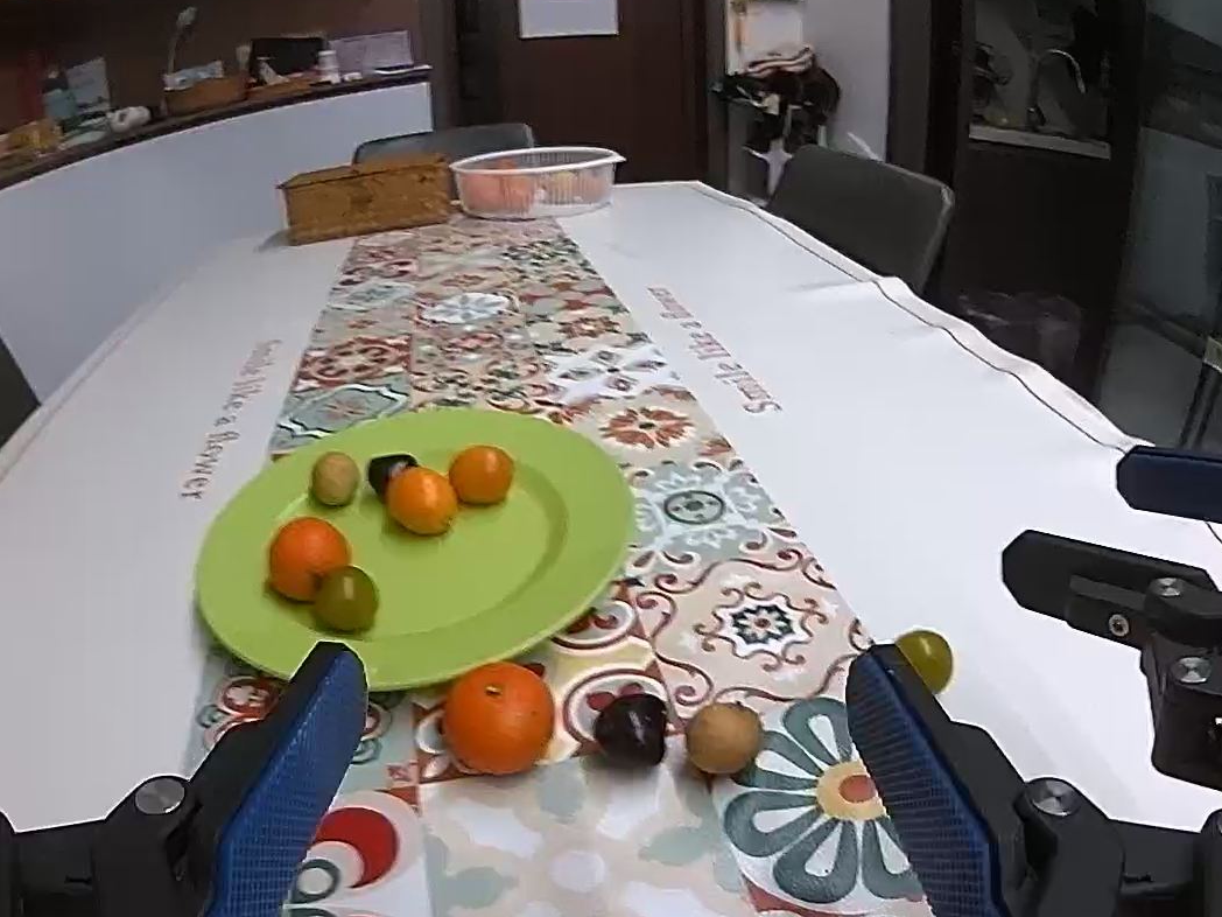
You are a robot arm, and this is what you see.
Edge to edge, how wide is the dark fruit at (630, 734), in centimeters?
2.5
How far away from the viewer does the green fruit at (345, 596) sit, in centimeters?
28.4
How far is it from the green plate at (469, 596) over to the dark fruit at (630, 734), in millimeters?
113
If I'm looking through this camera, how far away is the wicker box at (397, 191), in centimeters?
97.5
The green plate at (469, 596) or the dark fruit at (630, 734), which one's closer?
dark fruit
